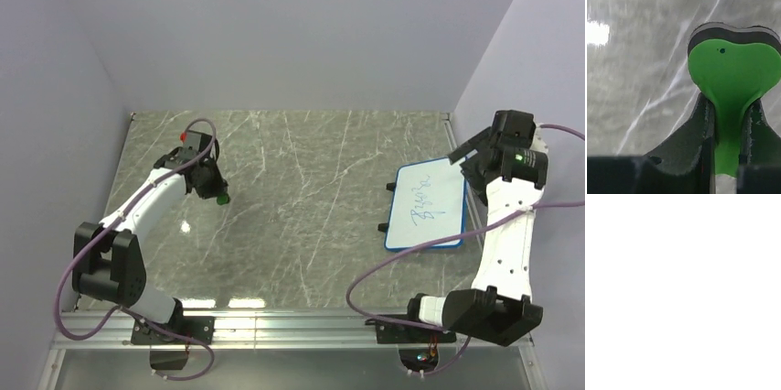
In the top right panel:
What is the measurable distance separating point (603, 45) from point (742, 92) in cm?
14.5

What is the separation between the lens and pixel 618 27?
0.234m

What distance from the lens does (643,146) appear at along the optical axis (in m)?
0.282

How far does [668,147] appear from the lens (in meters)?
0.088

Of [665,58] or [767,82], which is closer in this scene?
[767,82]

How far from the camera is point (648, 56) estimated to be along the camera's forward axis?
24.6cm

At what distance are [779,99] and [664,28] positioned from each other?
0.382ft

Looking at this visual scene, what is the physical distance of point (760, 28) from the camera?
4.82 inches

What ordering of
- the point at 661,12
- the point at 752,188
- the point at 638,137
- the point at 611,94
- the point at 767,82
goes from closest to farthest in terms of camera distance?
the point at 752,188, the point at 767,82, the point at 661,12, the point at 611,94, the point at 638,137

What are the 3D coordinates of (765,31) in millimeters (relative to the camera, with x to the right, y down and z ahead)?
(31, -25, 119)

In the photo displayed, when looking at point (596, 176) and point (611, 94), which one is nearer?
point (596, 176)

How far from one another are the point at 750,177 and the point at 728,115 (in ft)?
0.266

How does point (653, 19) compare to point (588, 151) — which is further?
point (588, 151)

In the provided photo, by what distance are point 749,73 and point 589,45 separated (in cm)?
15.2

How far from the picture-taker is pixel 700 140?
0.092 meters

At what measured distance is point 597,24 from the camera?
23.2 cm

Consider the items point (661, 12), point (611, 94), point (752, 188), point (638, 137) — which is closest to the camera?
point (752, 188)

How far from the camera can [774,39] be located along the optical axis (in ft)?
0.384

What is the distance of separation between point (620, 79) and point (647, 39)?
0.036 metres

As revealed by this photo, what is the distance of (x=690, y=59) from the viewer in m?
0.120

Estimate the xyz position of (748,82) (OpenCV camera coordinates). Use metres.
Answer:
(0.024, -0.005, 0.119)

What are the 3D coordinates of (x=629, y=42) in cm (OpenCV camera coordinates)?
(-3.8, -4.0, 23.9)

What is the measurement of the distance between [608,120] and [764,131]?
7.49 inches
